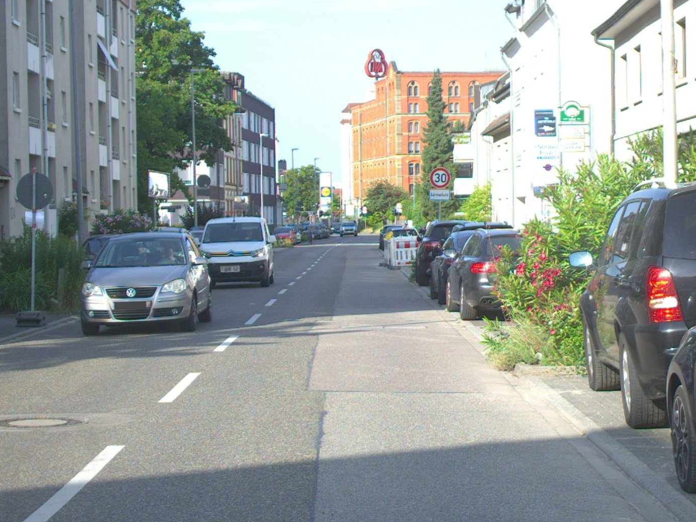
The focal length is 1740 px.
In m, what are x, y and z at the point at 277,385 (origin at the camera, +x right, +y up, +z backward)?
(-0.66, -1.16, -16.35)

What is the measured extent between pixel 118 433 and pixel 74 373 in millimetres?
5478

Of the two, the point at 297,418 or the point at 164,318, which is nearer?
the point at 297,418

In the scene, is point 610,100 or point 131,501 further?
point 610,100

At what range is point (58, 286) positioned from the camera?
3126 cm

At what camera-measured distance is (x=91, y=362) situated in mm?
19450

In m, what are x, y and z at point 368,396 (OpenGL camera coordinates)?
(0.18, -1.18, -15.18)

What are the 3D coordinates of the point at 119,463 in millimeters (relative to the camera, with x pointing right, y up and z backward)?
(-1452, -1279, -11087)

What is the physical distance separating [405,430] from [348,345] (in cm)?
847

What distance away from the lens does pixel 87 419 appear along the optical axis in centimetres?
1357

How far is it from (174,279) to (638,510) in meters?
16.4

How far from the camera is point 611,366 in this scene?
15.1 meters

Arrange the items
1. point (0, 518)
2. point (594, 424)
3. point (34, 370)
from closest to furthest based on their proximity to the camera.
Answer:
point (0, 518) → point (594, 424) → point (34, 370)

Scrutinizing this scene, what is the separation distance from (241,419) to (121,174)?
63.1m

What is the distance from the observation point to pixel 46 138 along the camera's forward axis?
58.3 meters

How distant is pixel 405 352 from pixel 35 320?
9365mm

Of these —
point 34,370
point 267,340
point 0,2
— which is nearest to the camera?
point 34,370

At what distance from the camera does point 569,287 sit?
1789 cm

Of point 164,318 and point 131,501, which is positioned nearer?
point 131,501

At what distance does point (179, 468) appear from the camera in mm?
10862

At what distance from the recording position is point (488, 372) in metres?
17.7

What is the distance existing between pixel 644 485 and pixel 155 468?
9.87ft

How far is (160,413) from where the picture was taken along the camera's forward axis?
1388 centimetres
